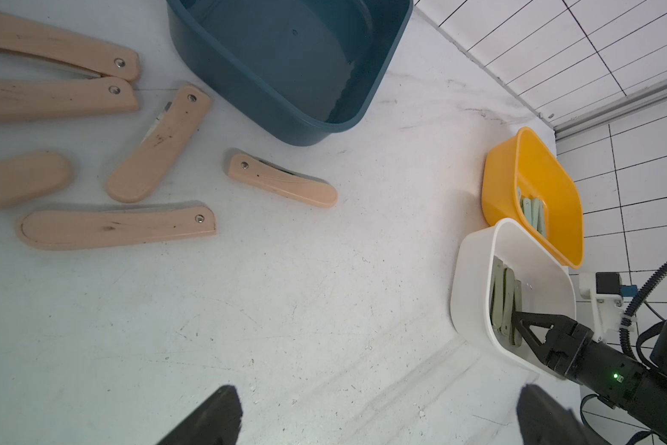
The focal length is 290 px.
How long does the peach knives at pixel x=159, y=141 measure from end to end? Answer: ~0.098 m
What is the distance between the peach knives at pixel x=159, y=141 and the blue box at pixel x=213, y=43, measured point to point? Answer: ~0.075 m
Distance between the yellow box at pixel x=499, y=185 and the white box at pixel x=473, y=287 please Answer: ~0.158 m
